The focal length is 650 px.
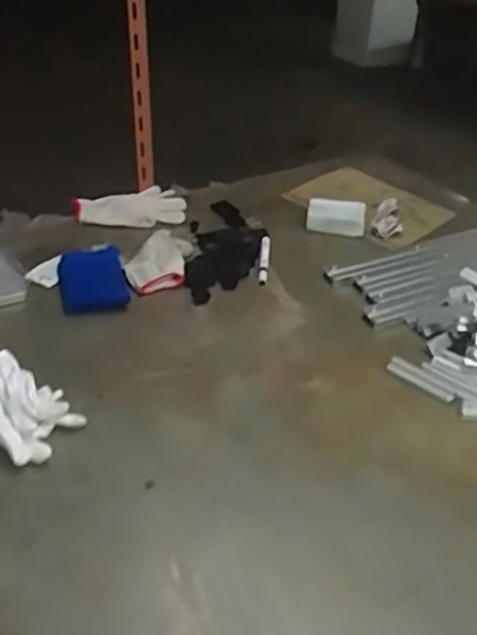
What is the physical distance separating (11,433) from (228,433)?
0.844 feet

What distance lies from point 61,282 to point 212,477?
48.6 cm

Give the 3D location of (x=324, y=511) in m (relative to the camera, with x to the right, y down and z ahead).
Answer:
(0.097, 0.219, 0.736)

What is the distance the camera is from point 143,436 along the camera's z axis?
2.649ft

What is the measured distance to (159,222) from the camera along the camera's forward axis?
1243 millimetres

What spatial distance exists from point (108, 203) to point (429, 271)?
624mm

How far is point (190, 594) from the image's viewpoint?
2.116 ft

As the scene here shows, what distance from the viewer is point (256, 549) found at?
2.271ft

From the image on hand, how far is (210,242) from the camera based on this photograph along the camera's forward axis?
1.19 metres

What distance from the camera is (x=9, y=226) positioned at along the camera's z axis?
1.20 metres

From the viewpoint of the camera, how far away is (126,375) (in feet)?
2.99

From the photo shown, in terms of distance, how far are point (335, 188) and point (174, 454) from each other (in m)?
0.84

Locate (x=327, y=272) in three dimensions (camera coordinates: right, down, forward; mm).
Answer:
(152, -77, 1104)

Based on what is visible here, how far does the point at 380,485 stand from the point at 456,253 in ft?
1.82

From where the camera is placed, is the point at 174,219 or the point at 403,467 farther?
the point at 174,219

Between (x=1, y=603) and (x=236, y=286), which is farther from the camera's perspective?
(x=236, y=286)

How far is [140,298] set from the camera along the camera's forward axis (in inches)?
41.50

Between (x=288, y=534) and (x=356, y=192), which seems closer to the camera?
(x=288, y=534)

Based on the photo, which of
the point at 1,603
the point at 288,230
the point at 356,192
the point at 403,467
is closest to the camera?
the point at 1,603

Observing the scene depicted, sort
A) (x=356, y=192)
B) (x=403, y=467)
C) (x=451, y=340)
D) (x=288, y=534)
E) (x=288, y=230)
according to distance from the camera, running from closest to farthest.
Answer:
(x=288, y=534) < (x=403, y=467) < (x=451, y=340) < (x=288, y=230) < (x=356, y=192)

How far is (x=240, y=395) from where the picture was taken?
2.858ft

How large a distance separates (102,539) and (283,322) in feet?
1.49

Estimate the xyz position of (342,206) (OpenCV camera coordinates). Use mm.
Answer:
(203, -217, 1251)
